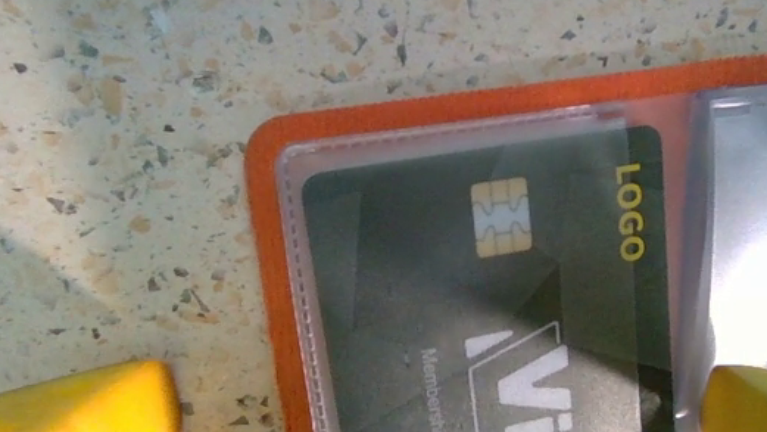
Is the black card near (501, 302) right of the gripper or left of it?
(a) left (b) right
(b)
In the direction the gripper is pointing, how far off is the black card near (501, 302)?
0.3in
